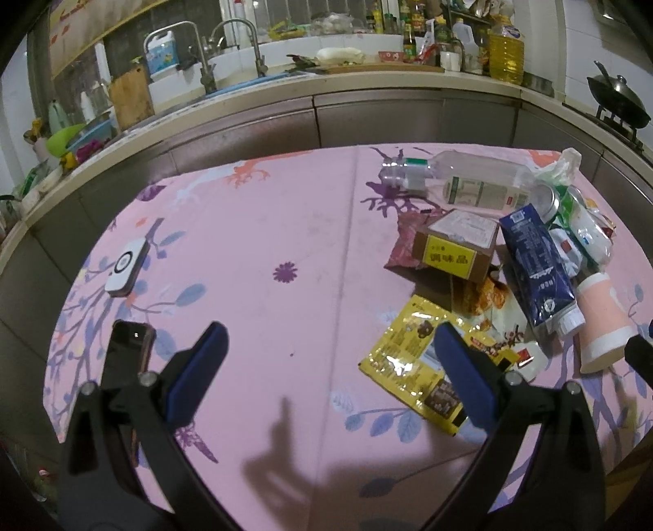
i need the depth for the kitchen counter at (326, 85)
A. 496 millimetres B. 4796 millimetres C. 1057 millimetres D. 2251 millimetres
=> A. 496 millimetres
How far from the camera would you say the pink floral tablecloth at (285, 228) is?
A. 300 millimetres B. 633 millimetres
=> A. 300 millimetres
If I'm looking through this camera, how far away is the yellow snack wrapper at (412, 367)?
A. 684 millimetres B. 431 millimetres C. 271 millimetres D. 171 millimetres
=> D. 171 millimetres
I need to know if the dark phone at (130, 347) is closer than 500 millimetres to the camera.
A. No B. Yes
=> B. Yes
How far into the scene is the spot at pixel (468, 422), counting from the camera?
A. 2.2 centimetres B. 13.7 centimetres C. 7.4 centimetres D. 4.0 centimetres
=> B. 13.7 centimetres
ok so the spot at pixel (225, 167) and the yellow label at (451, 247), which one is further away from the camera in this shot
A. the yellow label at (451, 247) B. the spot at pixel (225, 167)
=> B. the spot at pixel (225, 167)
